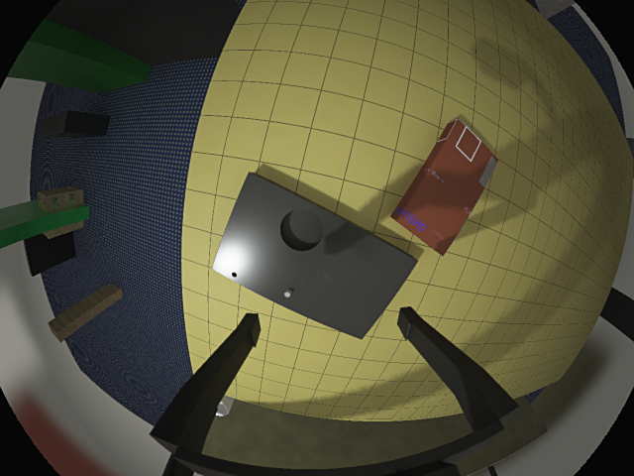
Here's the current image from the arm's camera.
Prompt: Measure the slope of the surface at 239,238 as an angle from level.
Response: 0°.

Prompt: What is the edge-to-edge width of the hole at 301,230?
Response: 4.2 centimeters.

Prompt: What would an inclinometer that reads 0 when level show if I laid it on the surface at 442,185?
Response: 0°.

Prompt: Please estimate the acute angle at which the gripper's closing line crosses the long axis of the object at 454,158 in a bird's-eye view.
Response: 57°.

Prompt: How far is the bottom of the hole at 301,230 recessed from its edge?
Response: 1.3 centimeters.

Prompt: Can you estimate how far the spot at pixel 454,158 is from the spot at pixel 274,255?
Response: 20.7 centimeters.

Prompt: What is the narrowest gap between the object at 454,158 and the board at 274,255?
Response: 2.0 centimeters.

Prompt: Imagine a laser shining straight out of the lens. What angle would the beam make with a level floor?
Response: 75°.

